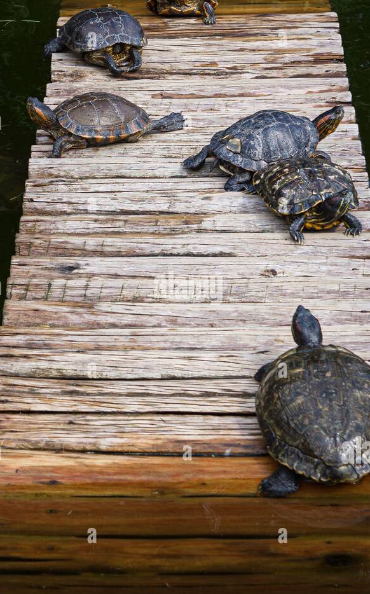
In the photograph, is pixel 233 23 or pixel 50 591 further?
pixel 233 23

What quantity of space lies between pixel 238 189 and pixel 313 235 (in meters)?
0.62

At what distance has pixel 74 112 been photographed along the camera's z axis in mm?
5530

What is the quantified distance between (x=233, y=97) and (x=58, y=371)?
299 centimetres

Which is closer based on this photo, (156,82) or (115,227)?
(115,227)

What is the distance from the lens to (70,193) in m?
5.21

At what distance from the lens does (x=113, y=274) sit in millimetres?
4616

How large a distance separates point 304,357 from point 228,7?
497 centimetres

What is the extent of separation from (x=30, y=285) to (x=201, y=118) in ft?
6.84

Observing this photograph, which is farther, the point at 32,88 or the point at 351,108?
the point at 32,88

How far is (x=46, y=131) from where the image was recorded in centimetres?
576

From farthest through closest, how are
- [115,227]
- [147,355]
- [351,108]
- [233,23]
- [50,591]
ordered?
1. [233,23]
2. [351,108]
3. [115,227]
4. [147,355]
5. [50,591]

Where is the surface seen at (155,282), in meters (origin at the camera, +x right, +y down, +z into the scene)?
(-0.17, -0.08, 4.56)

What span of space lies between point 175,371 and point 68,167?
201cm

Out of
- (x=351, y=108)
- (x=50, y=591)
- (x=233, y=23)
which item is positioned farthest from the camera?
(x=233, y=23)

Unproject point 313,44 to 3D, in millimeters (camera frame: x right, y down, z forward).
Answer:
(1095, -2148, 6879)

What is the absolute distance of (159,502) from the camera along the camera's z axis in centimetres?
360

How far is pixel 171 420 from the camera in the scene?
388 centimetres

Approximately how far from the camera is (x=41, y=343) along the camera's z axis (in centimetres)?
422

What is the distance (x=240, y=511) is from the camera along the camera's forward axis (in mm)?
3571

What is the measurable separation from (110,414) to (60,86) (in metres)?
3.40

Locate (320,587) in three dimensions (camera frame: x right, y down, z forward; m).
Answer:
(0.56, 1.21, 3.32)

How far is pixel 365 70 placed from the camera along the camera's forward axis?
25.5 ft
